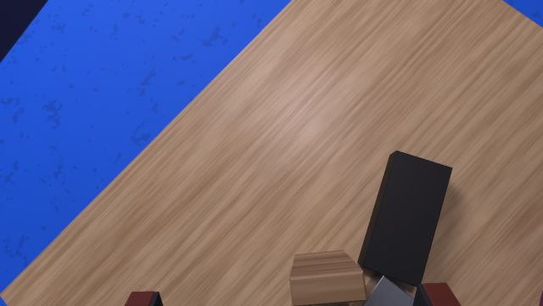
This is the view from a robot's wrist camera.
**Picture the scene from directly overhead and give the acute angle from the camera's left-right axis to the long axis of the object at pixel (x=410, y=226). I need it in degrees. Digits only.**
71

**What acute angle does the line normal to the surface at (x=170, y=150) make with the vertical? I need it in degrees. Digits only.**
0

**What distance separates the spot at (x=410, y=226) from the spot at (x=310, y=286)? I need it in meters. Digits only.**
0.09

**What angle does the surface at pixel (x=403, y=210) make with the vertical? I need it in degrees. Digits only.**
90

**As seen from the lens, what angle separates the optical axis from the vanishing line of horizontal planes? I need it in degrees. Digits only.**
78

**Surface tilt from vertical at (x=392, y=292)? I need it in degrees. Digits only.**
90

